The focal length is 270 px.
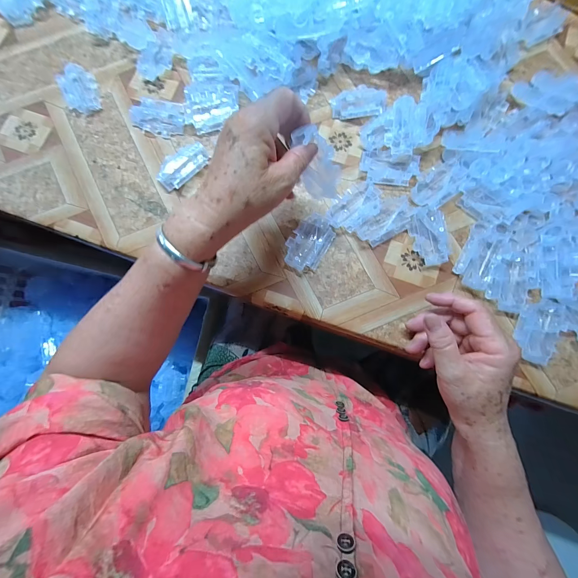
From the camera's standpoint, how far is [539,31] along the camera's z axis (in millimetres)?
355

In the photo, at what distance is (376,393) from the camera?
0.43 metres

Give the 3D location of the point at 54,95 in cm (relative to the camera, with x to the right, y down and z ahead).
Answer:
(-30.9, -25.6, 35.2)

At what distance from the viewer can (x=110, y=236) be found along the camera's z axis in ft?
1.07

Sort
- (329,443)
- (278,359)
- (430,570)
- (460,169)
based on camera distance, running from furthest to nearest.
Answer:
(278,359)
(460,169)
(329,443)
(430,570)

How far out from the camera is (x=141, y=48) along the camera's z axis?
0.35 metres

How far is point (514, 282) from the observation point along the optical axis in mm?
305

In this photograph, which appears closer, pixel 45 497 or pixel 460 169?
pixel 45 497

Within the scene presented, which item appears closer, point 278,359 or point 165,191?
point 165,191

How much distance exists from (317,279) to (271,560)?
23.6 cm

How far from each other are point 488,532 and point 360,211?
1.133ft

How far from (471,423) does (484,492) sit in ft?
0.24

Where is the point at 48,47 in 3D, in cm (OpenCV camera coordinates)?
(-33.0, -33.2, 36.6)

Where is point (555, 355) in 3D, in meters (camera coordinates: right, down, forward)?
(0.295, 0.074, 0.295)

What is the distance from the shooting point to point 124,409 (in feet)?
0.75

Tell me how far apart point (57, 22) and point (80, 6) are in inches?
1.96

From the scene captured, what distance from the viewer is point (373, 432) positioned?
0.927 feet

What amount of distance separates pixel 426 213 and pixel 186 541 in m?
0.36

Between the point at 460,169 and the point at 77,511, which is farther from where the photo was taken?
the point at 460,169

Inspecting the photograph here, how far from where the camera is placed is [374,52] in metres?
0.34

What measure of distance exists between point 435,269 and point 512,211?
0.11 meters

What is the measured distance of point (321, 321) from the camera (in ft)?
1.01

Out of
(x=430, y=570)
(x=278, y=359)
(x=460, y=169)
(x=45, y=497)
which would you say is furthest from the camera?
(x=278, y=359)
